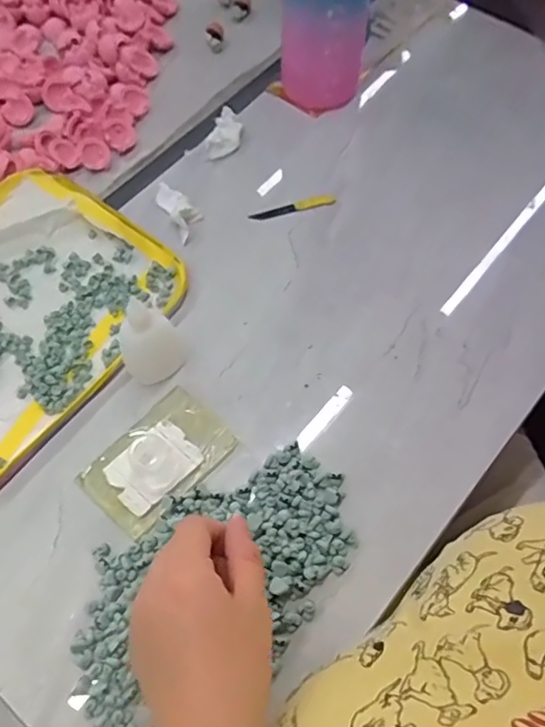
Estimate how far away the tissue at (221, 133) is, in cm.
57.0
